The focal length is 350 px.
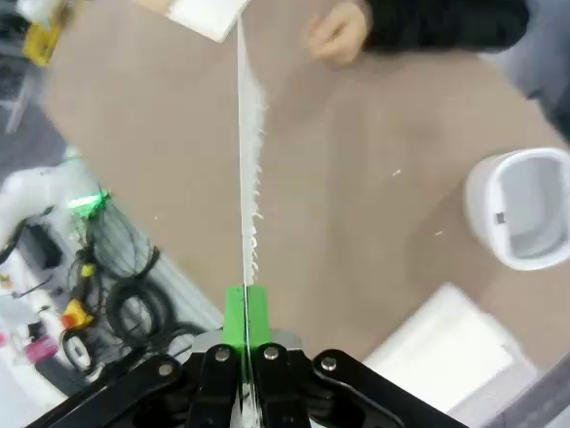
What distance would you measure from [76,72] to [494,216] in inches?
32.69

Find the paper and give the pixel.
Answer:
[247, 161]

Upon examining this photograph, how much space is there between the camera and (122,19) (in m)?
0.605

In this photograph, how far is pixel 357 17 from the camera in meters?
0.388

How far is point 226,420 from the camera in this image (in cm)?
7.8

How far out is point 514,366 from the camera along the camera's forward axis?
0.444 metres

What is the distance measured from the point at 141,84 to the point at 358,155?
0.422m

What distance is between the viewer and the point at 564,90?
1067mm

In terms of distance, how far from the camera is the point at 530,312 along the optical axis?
45.1 cm

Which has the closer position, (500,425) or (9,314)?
(9,314)

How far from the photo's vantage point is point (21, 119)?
191.4 centimetres

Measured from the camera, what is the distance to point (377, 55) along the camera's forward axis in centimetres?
47.8

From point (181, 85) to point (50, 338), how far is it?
90.5 cm

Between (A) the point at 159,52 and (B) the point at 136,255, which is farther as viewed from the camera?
(B) the point at 136,255

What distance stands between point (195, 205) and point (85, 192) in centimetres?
40.9

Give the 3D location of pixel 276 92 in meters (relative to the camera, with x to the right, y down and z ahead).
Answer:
(-0.013, -0.190, 0.533)

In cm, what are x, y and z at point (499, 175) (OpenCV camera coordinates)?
(23.2, -4.4, 33.4)

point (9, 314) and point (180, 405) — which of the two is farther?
point (9, 314)
